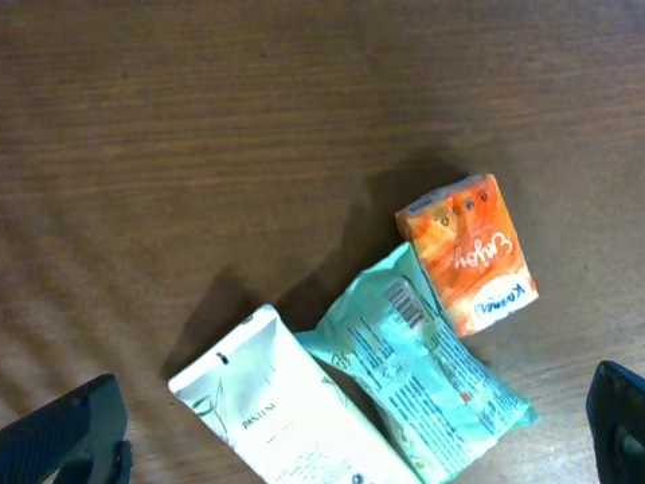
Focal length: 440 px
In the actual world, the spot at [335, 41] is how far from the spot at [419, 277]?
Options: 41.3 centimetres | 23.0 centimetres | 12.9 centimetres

12.9 centimetres

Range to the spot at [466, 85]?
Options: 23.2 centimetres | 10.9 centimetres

23.2 centimetres

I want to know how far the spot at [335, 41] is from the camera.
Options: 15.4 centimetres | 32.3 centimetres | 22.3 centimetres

22.3 centimetres

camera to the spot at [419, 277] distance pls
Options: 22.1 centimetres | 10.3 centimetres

22.1 centimetres

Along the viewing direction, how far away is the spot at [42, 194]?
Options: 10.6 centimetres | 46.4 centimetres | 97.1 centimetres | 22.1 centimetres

22.1 centimetres

